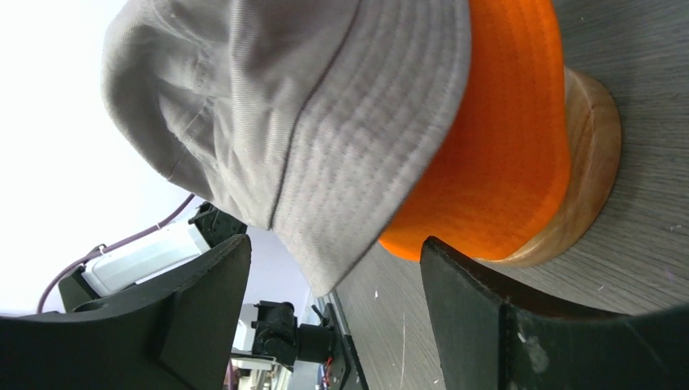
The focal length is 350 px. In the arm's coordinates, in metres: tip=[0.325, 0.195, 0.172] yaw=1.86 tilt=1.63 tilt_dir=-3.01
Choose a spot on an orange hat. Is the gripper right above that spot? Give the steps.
Orange hat: at (484, 199)
Where the gripper would land: (612, 314)
Error right in the picture: about 0.028 m (as if seen from straight overhead; perspective puts the point's pixel left of the landing spot)
Error up in the picture: about 0.026 m
Picture right, in the arm's axes = (cos(yaw), sin(yaw)) = (cos(1.86), sin(1.86)) = (-0.285, 0.958)
Picture up, in the arm's axes = (-sin(yaw), cos(yaw)) = (-0.958, -0.285)
Move = error right * picture right + error up * picture up = 0.028 * (-0.285, 0.958) + 0.026 * (-0.958, -0.285) = (-0.033, 0.019) m
New position = tip + move = (0.325, 0.195) + (-0.033, 0.019) = (0.292, 0.214) m
Length of the move = sqrt((-0.033)^2 + 0.019^2) = 0.038 m
Lined up (within 0.02 m)? 0.038 >= 0.02, so no
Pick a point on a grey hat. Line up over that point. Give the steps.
Grey hat: at (283, 101)
Where the gripper would land: (612, 314)
Error right in the picture: about 0.039 m (as if seen from straight overhead; perspective puts the point's pixel left of the landing spot)
Error up in the picture: about 0.031 m
Picture right, in the arm's axes = (cos(yaw), sin(yaw)) = (cos(1.86), sin(1.86)) = (-0.285, 0.958)
Picture up, in the arm's axes = (-sin(yaw), cos(yaw)) = (-0.958, -0.285)
Move = error right * picture right + error up * picture up = 0.039 * (-0.285, 0.958) + 0.031 * (-0.958, -0.285) = (-0.041, 0.029) m
New position = tip + move = (0.325, 0.195) + (-0.041, 0.029) = (0.284, 0.224) m
Length of the move = sqrt((-0.041)^2 + 0.029^2) = 0.050 m
Lined up before the move (within 0.02 m)? 0.050 >= 0.02, so no
